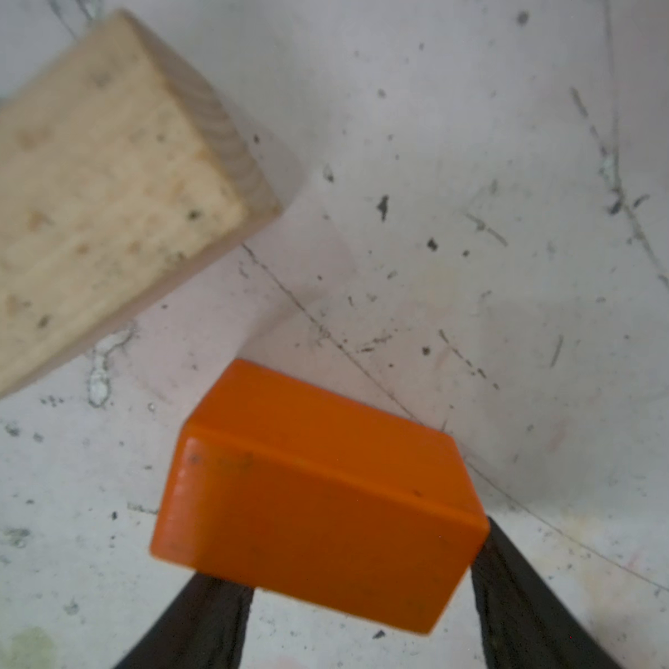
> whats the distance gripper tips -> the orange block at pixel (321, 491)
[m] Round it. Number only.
0.04
